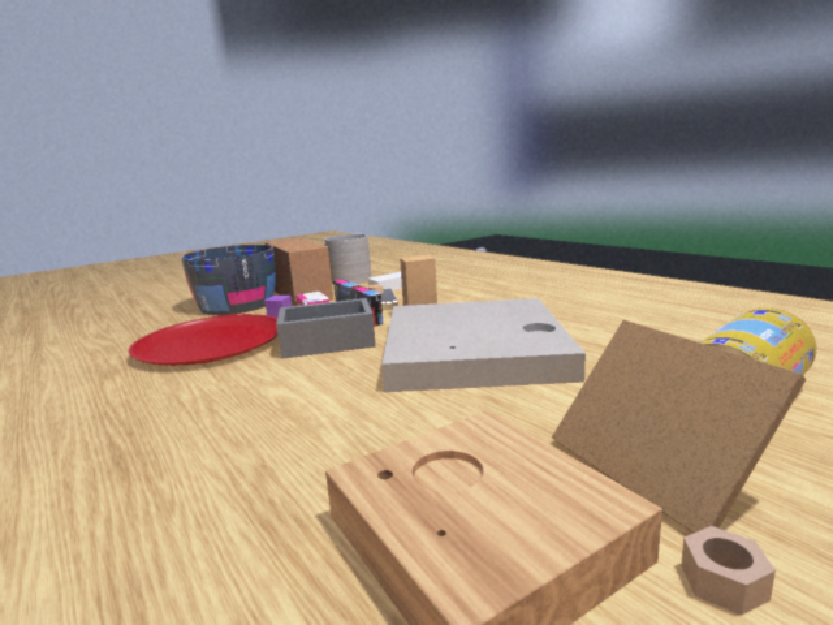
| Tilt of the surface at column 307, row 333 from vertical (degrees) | 0 |
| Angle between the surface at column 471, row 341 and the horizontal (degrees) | 0 |
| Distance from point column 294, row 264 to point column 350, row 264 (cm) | 14.8 |
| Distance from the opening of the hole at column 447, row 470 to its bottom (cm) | 0.6 |
